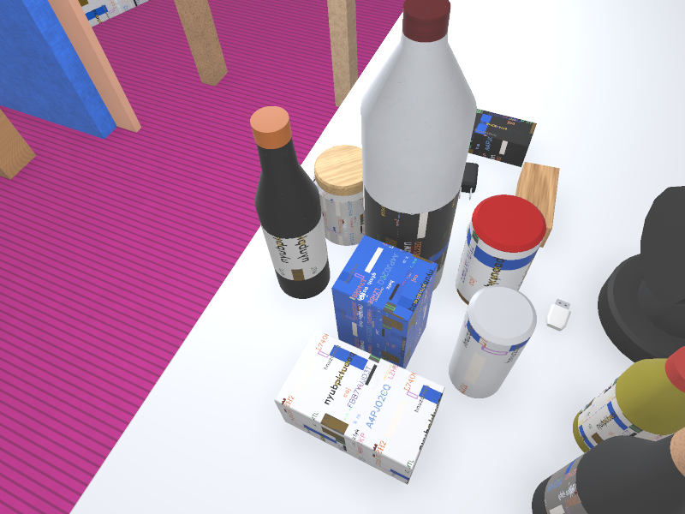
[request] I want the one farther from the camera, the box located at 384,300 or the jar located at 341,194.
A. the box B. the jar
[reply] B
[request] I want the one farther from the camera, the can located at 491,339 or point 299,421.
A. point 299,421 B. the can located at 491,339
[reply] A
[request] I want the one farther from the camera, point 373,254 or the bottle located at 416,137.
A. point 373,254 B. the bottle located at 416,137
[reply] A
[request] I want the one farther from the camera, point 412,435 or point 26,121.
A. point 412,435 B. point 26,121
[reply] B
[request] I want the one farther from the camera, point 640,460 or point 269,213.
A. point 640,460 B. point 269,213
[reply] B
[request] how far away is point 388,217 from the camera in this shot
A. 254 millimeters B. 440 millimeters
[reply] B
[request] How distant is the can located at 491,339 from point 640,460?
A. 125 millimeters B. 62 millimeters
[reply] A
